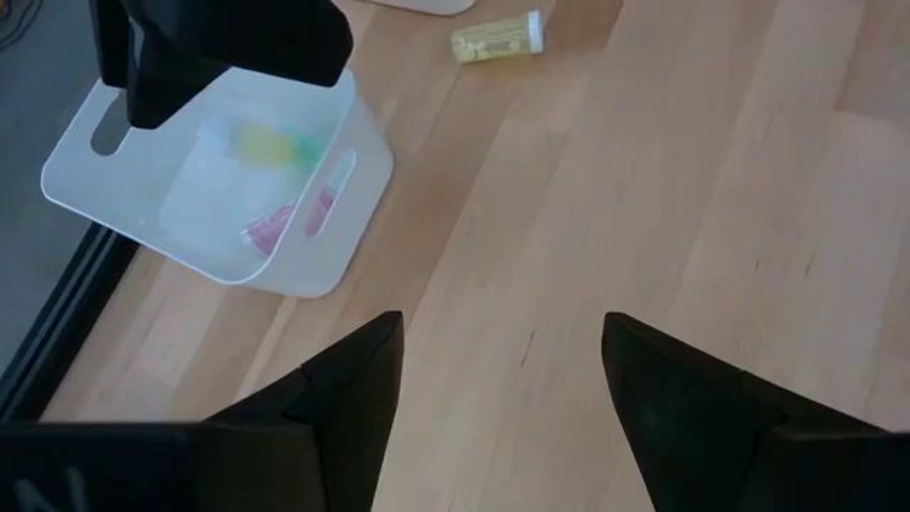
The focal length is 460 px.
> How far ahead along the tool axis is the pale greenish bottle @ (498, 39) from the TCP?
Approximately 264 millimetres
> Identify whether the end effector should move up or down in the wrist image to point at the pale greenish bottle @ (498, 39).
Up
